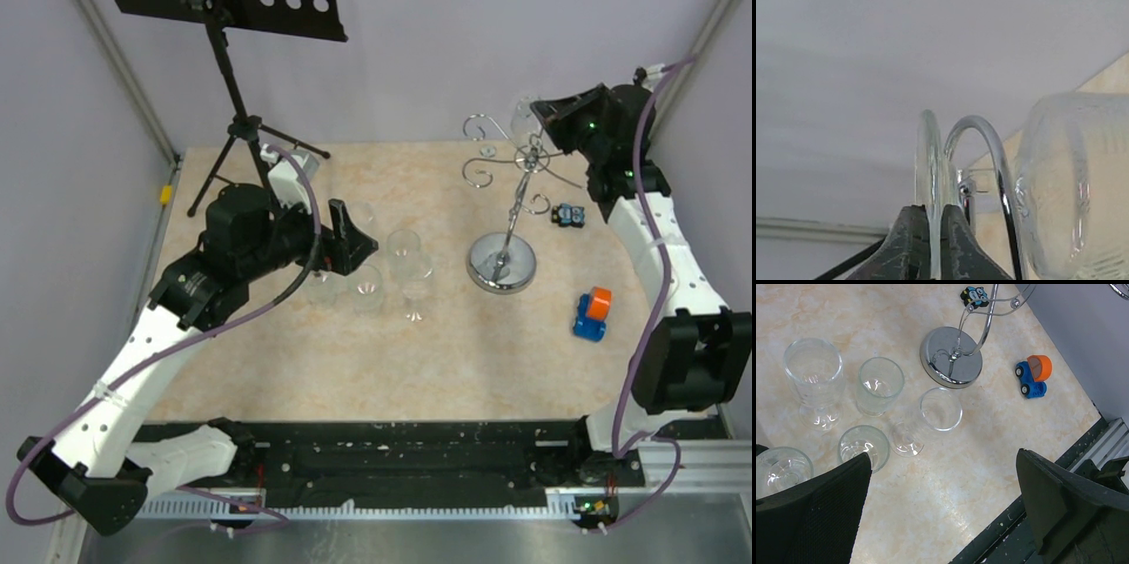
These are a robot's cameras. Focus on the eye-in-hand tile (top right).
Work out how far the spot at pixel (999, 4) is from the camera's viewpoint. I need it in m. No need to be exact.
0.48 m.
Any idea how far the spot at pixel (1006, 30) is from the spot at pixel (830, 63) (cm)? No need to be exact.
19 cm.
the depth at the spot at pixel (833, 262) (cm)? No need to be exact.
98 cm.
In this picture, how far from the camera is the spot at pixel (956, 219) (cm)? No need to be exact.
13 cm.
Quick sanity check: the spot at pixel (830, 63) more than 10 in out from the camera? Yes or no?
Yes.
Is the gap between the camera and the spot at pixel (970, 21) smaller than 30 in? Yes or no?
Yes.
